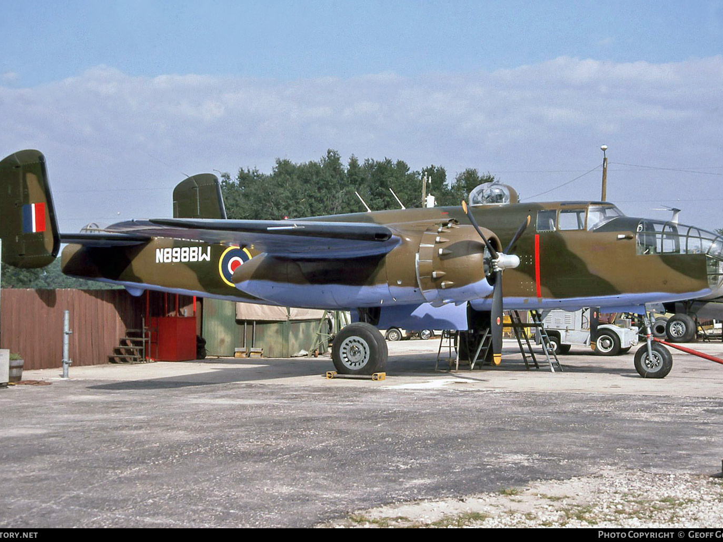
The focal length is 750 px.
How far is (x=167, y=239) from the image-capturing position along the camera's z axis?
66.8 feet

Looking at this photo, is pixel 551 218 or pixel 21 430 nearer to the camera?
pixel 21 430

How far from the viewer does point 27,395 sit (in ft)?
42.0

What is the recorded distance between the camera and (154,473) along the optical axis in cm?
650

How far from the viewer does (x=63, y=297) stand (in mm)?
19734

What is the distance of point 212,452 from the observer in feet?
24.4

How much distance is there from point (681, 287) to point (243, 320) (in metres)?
14.0

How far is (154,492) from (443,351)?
22.4 meters

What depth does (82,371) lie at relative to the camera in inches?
730

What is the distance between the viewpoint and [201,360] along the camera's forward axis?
76.4 ft

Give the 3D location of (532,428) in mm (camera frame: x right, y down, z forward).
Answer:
(2031, 1874, 8937)

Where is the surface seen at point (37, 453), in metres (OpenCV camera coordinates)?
(-3.19, 1.80, 7.41)

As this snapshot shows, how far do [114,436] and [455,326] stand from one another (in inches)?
408

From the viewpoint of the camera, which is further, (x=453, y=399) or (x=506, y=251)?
(x=506, y=251)

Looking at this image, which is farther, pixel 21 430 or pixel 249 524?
pixel 21 430

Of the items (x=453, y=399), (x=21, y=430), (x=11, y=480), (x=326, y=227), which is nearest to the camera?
(x=11, y=480)

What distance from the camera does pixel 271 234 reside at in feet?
47.4

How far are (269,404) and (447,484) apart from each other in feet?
19.0

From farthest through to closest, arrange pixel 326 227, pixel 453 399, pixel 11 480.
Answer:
pixel 326 227, pixel 453 399, pixel 11 480

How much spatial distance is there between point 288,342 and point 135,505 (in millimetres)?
19116

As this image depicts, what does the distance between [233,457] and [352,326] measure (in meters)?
8.79

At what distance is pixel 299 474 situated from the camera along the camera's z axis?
647cm

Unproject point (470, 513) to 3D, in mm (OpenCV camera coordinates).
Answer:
(752, 1674, 5187)
